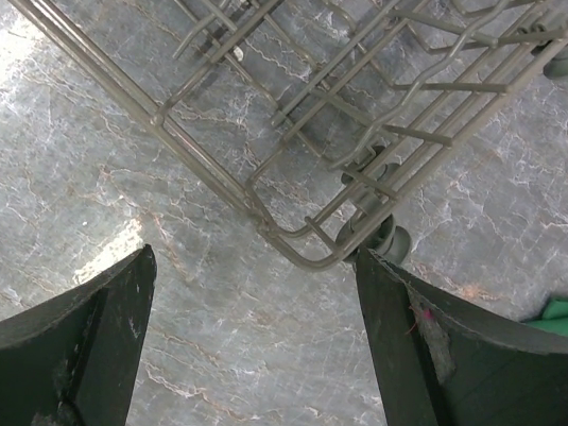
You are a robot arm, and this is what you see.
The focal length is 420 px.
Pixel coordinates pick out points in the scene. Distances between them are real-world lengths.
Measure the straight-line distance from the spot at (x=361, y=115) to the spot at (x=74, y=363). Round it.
About 20 cm apart.

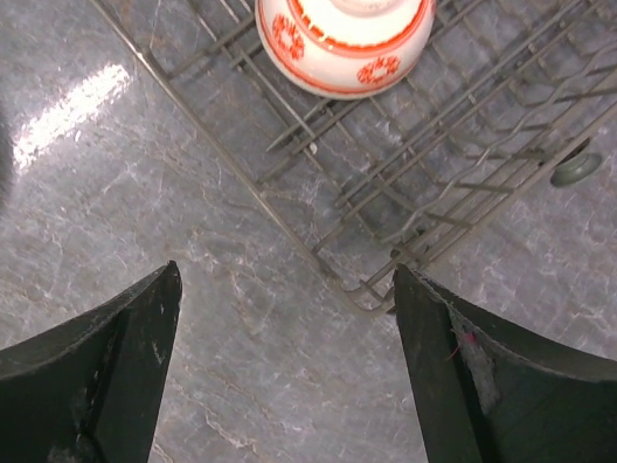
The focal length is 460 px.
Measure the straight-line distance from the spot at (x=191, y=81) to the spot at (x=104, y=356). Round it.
About 24 cm apart.

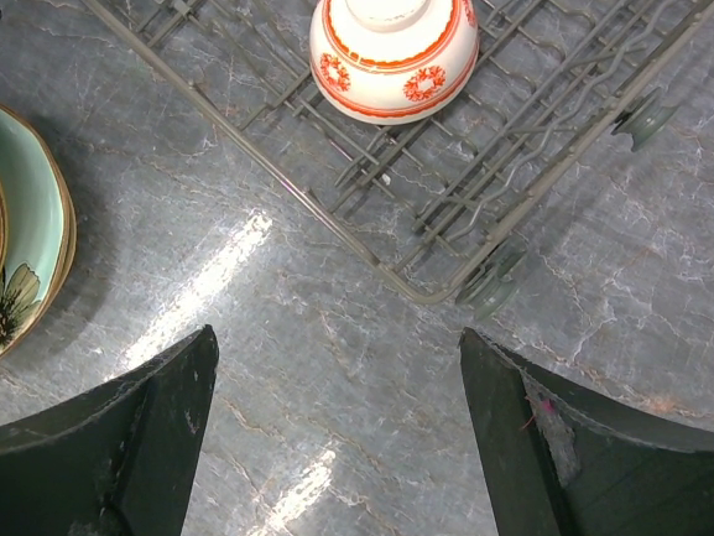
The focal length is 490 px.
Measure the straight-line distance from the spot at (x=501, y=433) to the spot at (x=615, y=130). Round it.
About 21 cm apart.

